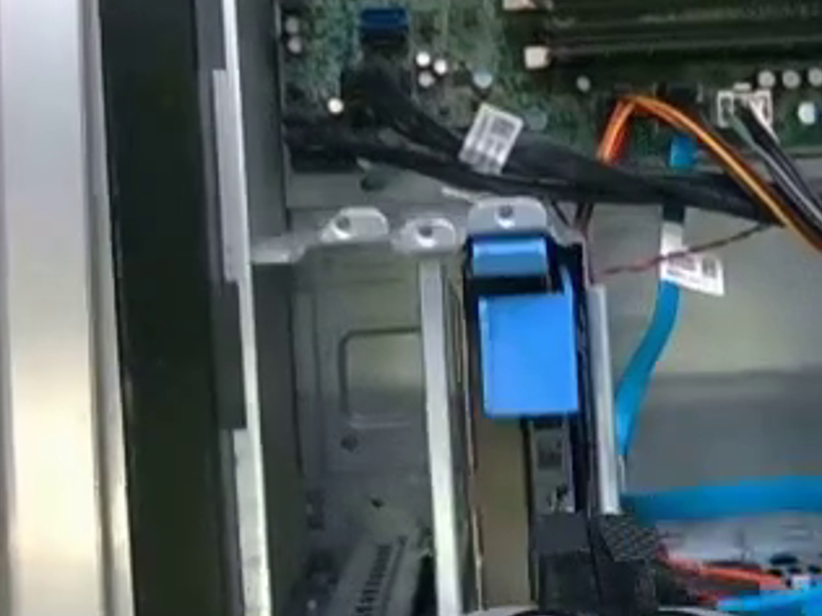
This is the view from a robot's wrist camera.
Estimate how far from the lens the blue bracket at (521, 289) is. (Unit: meters) Just the number. 0.238
For a two-finger grasp, how wide is the blue bracket at (521, 289)? (Unit: meters) Just the number. 0.022
real length of the blue bracket at (521, 289)? (Unit: meters) Just the number. 0.041
